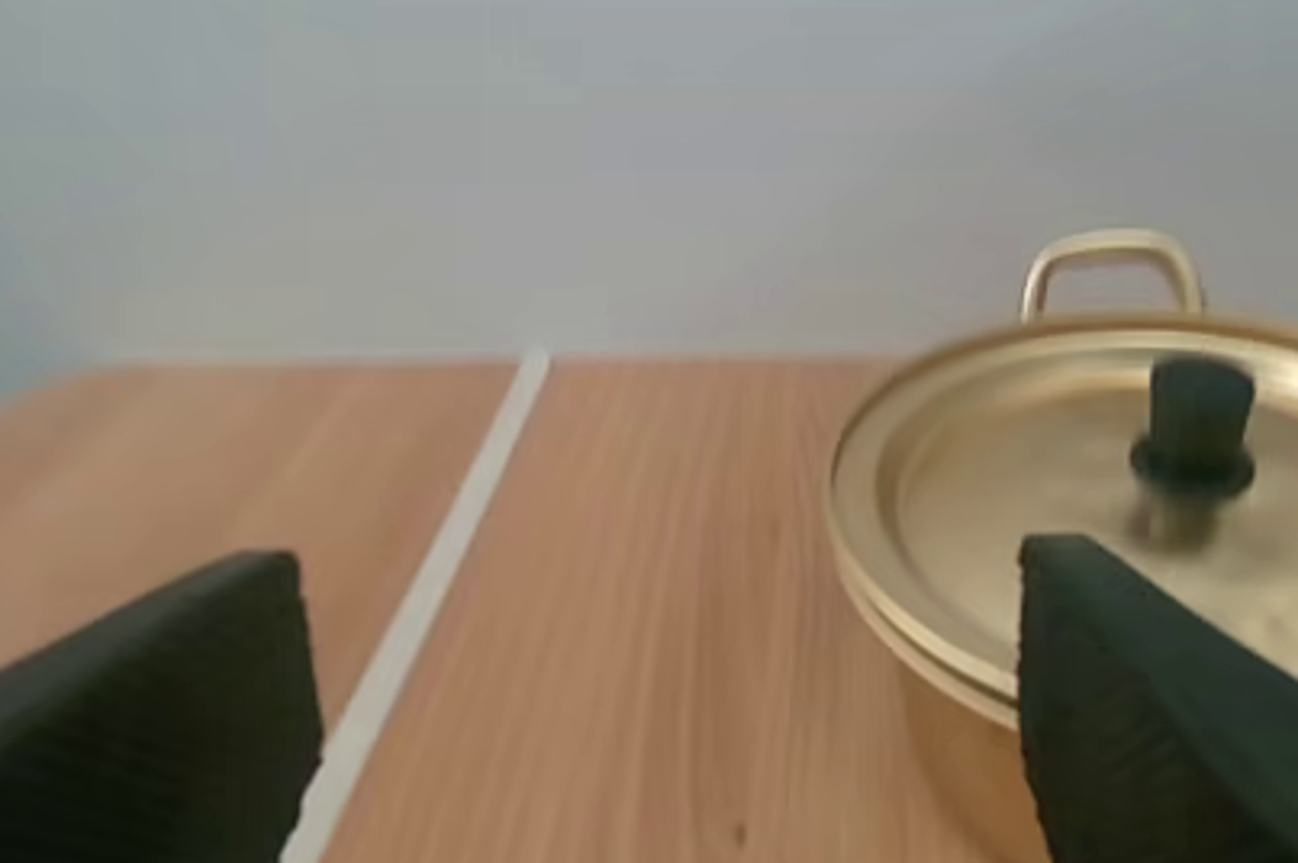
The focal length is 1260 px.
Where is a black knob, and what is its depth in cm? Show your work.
Position in the image: (1199, 400)
Opposite edges: (1193, 355), (1193, 497)
Size in the image = 497 - 355 = 142 px
Physical size ≈ 3.1 cm
Distance = focal length · physical size / size in the image = 1260 · 3.1 / 142 = 27.5 cm
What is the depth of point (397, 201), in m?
0.487
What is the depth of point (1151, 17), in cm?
43.8
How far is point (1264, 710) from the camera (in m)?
0.079
